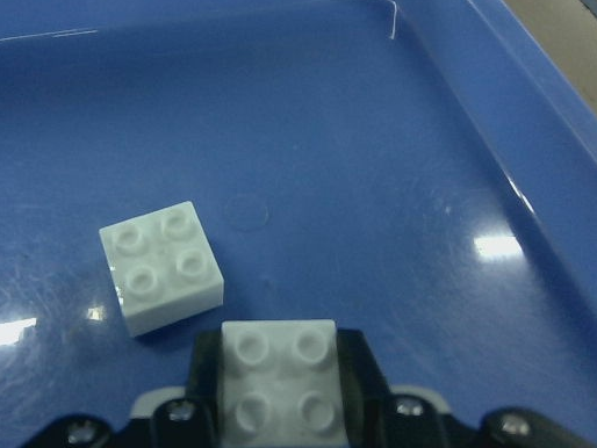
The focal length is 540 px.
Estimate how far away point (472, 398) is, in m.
0.167
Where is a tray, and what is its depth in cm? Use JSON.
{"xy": [390, 166], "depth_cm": 21.9}
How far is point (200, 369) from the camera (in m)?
0.134
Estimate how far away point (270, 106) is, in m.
0.236
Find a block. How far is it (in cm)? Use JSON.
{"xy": [168, 280], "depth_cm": 16.7}
